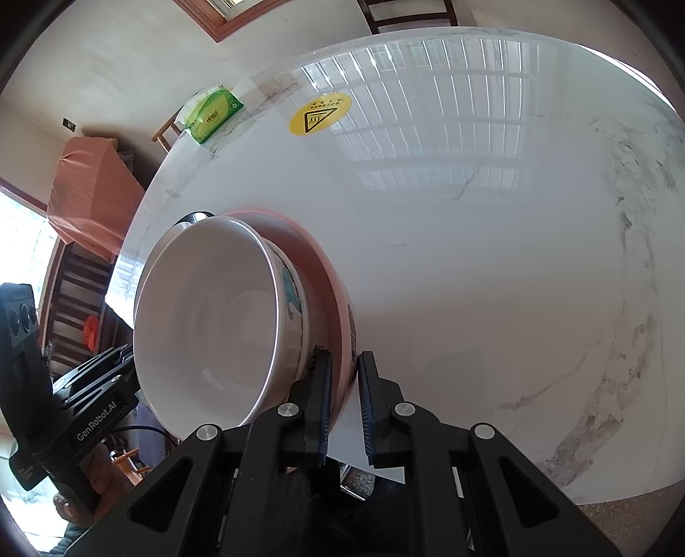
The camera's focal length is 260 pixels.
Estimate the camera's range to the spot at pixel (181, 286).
0.15 m, roughly.
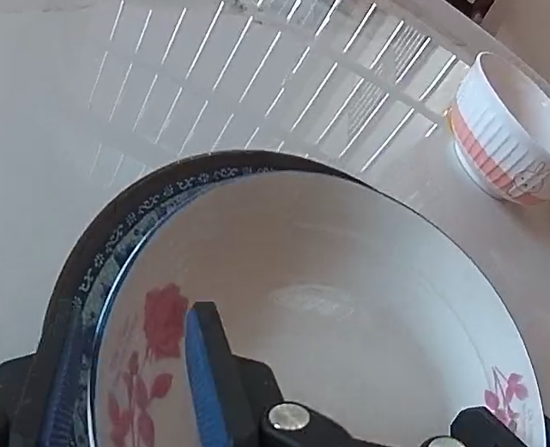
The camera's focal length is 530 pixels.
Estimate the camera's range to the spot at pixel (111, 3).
0.28 m, roughly.
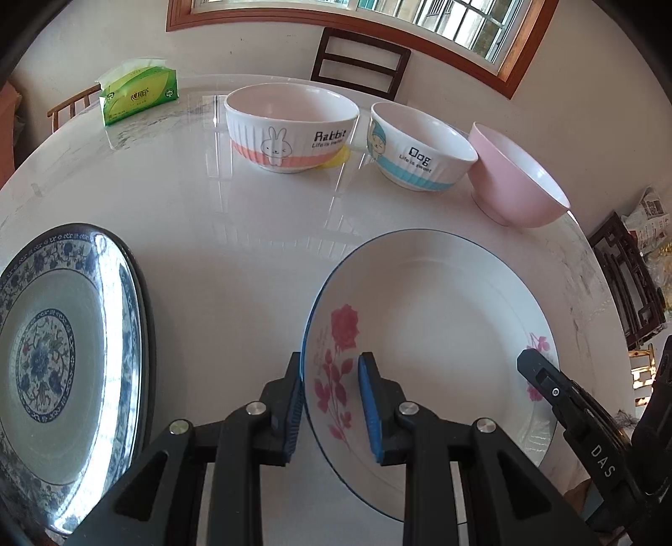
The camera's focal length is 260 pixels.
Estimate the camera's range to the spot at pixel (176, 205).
0.17 m, roughly.
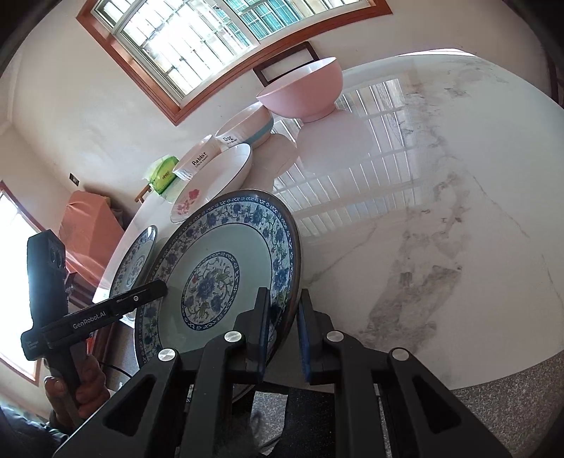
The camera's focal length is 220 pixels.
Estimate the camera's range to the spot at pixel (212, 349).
0.07 m, roughly.
